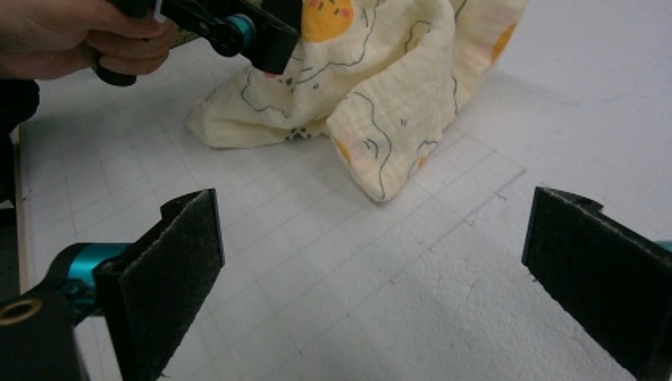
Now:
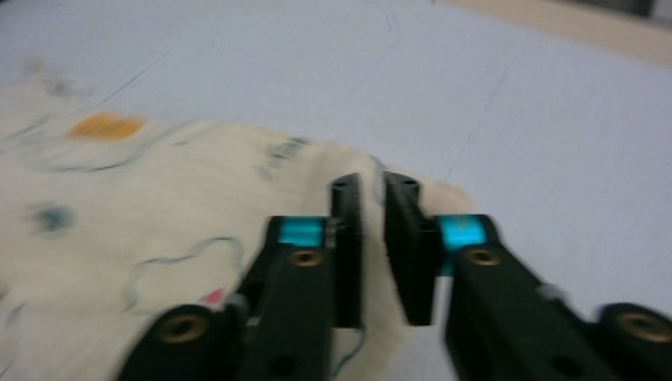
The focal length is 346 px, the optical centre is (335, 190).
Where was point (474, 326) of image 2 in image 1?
on the gripper
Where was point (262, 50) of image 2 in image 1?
[566, 18]
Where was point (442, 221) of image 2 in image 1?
on the gripper
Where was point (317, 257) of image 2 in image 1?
on the gripper
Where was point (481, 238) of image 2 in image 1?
on the gripper
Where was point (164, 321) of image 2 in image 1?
on the gripper
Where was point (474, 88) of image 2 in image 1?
out of view
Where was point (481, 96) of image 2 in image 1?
out of view
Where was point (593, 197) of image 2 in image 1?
out of view
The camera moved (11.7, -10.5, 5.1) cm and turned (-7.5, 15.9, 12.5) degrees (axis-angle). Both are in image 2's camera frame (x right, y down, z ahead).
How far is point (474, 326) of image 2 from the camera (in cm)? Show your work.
In image 1: it moves with the camera, so can't triangulate
Depth by eye ≈ 5.7 cm
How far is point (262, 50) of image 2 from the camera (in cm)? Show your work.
In image 1: (566, 18)
Lens distortion: small
With the camera's turn undone = (566, 18) rotated by (7.5, -15.9, -12.5) degrees = (416, -52)
Disparity in x = 416 − 262 = 154 px
Pixels from centre = 416 − 335 = 81 px
Depth = (focal length × move right − pixels from centre × move ahead) / disparity = (346 × 11.7 − 81 × 5.1) / 154 = (4048.2 − 413.1) / 154 = 3635.1 / 154 = 23.6 cm
